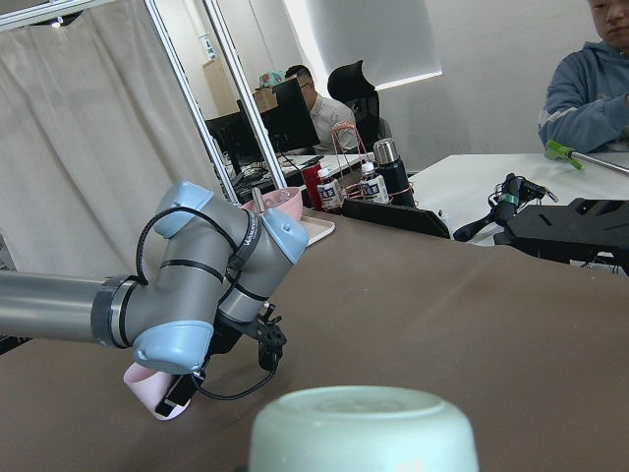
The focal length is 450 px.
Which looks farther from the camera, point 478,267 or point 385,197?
point 385,197

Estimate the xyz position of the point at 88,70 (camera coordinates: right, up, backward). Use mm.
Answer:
(-815, 590, -1631)

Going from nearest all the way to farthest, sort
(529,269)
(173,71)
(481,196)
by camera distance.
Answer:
(529,269) → (481,196) → (173,71)

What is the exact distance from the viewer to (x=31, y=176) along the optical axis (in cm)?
156.8

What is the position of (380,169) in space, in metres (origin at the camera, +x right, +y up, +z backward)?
(0.172, 0.172, -1.202)

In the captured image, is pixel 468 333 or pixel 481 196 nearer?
pixel 468 333

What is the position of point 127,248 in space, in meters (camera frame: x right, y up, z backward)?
(-0.728, -0.053, -1.756)

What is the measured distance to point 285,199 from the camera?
129.7cm

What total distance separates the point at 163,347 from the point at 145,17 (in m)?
1.615

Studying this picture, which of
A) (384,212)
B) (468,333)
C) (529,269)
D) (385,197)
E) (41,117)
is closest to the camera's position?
(468,333)

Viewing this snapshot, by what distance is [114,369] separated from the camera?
2.866ft

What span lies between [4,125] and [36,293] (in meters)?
1.360

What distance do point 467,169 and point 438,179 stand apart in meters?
0.099

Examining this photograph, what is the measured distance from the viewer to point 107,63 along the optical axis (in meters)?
1.661

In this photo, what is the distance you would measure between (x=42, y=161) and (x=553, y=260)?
1.611 meters

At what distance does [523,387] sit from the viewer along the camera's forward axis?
496 mm

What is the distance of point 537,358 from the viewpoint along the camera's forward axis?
52.7 cm

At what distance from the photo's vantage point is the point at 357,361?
0.639 meters

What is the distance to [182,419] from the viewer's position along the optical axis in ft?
2.155

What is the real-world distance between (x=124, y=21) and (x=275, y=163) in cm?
84.5

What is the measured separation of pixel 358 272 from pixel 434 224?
184 mm

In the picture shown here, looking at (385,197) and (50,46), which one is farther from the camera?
(50,46)

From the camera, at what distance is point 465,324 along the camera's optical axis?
0.630 meters
